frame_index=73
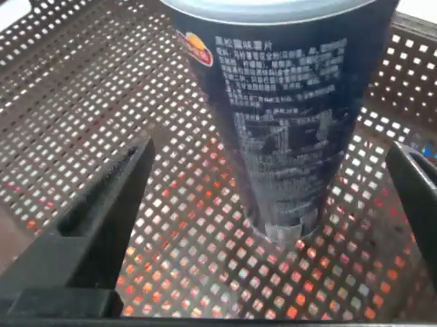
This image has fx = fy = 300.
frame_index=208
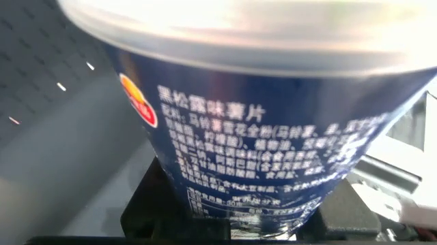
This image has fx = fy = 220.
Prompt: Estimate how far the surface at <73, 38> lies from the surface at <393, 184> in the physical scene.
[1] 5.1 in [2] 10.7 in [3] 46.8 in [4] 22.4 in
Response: [4] 22.4 in

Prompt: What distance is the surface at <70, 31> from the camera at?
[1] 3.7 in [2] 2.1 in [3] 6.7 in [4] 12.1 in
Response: [4] 12.1 in

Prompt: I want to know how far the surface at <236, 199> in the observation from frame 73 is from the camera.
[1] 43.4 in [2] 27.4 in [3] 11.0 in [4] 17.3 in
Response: [3] 11.0 in

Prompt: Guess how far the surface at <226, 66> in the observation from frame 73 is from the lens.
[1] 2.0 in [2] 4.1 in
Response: [2] 4.1 in

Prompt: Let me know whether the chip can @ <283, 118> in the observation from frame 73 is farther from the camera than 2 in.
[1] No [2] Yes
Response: [2] Yes

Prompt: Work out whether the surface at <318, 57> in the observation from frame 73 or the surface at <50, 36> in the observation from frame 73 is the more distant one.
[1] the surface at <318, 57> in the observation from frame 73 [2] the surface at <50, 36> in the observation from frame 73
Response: [2] the surface at <50, 36> in the observation from frame 73

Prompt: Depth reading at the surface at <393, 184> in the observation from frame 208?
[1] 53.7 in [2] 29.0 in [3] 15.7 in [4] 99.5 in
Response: [3] 15.7 in

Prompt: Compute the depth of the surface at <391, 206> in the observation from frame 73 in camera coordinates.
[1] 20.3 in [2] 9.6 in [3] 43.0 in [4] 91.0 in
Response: [2] 9.6 in

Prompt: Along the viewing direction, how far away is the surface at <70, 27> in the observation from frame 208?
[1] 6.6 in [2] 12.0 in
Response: [2] 12.0 in

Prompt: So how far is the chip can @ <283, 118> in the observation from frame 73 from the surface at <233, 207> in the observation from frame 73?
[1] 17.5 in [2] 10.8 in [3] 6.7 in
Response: [3] 6.7 in

